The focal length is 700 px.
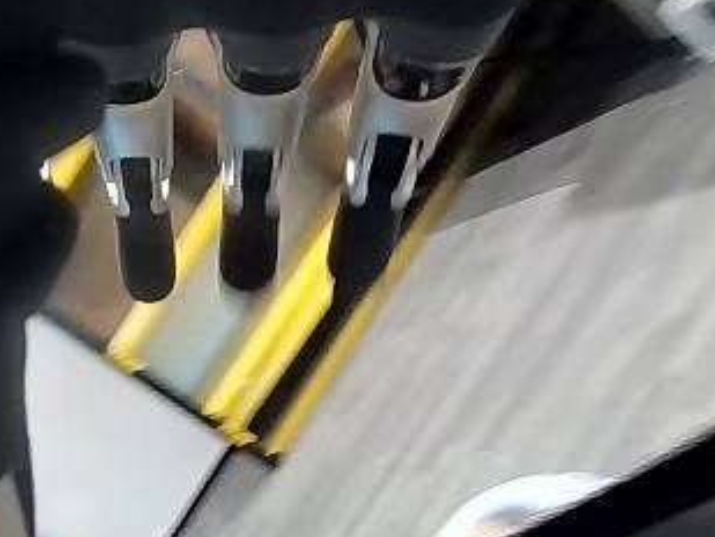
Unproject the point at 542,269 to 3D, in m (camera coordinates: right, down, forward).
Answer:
(0.376, 0.010, 1.608)

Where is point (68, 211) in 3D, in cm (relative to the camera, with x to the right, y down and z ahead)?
(-3.2, -0.7, 7.5)

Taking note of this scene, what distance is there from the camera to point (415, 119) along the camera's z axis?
129 millimetres

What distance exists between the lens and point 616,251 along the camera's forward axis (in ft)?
4.657

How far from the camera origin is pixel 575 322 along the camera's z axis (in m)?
1.373

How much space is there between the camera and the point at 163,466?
7.210ft

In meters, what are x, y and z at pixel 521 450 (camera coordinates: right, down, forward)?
(0.272, 0.310, 1.239)

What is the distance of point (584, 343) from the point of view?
51.46 inches

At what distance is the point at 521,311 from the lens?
5.116 feet

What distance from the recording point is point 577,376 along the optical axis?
1.256m

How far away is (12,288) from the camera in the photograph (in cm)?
6.9

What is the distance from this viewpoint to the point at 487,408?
4.656 feet

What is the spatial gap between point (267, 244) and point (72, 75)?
8.9 cm
